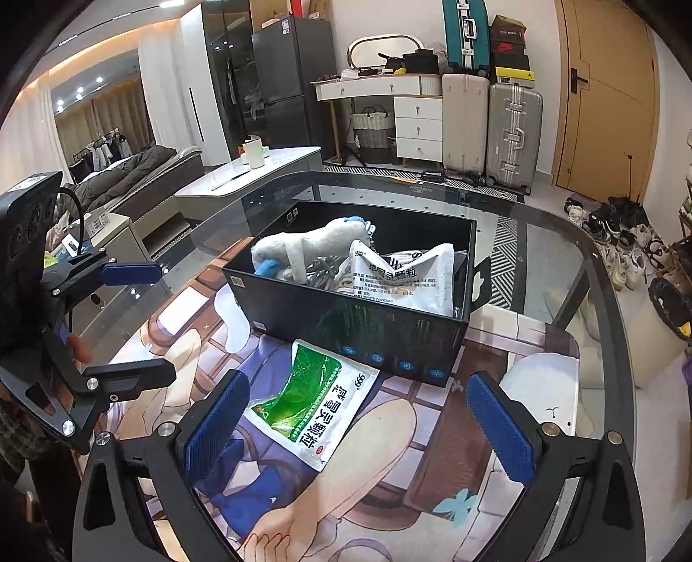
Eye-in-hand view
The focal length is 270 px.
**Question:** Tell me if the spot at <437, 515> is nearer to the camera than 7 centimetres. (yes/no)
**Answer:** No.

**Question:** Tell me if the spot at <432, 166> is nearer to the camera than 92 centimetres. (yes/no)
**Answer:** No.

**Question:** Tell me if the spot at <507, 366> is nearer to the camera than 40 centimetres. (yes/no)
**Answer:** Yes.

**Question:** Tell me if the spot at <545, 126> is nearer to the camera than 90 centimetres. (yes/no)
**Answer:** No.

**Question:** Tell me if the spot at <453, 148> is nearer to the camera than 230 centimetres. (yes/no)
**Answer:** Yes.

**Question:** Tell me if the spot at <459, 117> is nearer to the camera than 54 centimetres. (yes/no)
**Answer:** No.

